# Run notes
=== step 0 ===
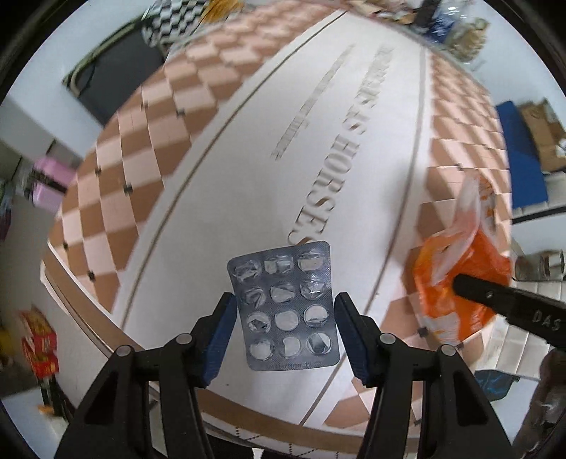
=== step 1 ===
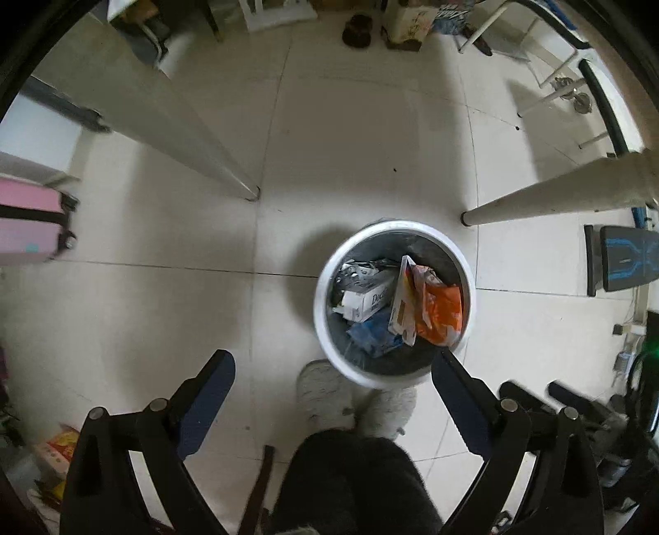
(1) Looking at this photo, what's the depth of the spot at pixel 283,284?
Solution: 58.8 centimeters
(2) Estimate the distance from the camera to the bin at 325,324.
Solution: 34.5 centimeters
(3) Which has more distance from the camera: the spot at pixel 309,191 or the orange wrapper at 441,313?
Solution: the spot at pixel 309,191
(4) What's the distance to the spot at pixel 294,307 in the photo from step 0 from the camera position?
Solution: 11.2 centimeters
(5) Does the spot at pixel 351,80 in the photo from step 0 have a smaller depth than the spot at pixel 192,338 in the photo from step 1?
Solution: yes
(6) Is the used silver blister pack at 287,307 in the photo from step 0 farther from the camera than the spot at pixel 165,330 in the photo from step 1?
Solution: no
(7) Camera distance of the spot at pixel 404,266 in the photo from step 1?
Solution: 41.4 centimeters
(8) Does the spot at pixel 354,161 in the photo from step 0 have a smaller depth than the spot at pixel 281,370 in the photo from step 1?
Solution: yes
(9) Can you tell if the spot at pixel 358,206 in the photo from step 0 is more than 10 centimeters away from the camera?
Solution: yes
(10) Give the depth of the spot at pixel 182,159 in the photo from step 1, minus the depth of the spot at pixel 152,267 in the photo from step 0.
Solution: 6.1 centimeters
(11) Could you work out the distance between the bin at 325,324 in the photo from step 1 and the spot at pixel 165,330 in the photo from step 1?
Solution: 51.2 centimeters
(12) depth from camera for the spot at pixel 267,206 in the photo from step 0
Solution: 23.6 centimeters
